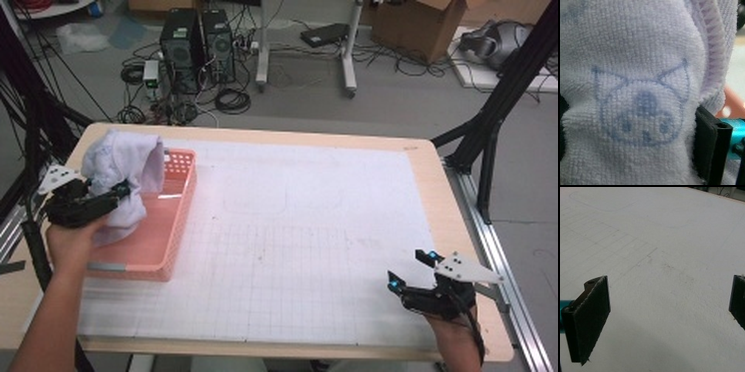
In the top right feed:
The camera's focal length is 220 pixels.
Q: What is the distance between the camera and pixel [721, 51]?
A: 0.094 meters
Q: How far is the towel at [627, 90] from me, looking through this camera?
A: 0.072 meters
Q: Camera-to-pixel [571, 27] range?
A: 0.073 meters
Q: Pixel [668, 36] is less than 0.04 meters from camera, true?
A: nope
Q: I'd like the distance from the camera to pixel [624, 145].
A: 0.069 meters
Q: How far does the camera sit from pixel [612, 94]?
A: 0.071 meters
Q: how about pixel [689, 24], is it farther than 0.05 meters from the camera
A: yep
